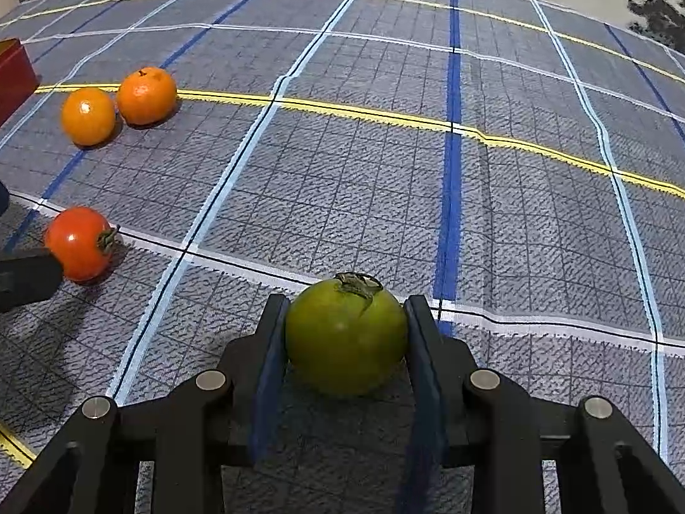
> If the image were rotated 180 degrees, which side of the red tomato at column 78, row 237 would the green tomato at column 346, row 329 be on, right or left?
left
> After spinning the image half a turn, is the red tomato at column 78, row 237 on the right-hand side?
yes
